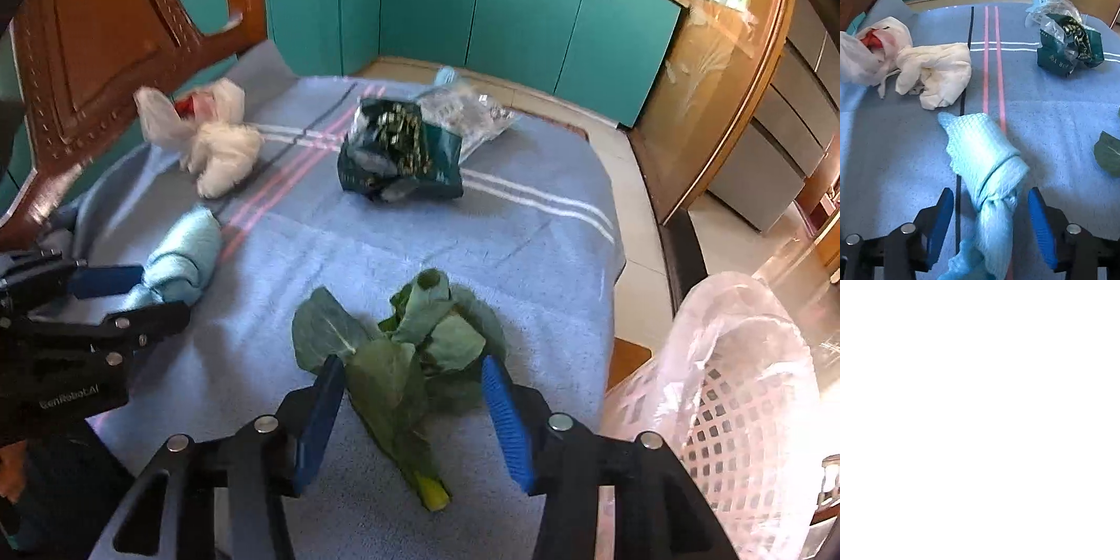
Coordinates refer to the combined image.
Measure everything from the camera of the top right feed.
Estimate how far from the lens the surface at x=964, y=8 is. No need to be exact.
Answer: about 246 millimetres
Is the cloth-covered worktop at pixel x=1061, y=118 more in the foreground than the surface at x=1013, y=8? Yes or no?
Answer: yes
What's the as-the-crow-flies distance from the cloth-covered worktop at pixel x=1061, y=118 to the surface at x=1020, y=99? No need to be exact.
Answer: about 41 millimetres
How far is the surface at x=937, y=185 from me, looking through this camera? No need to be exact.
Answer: about 137 millimetres
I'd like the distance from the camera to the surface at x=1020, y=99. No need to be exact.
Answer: about 170 millimetres
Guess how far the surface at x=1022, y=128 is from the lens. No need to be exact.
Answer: about 157 millimetres
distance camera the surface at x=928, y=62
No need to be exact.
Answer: about 141 millimetres
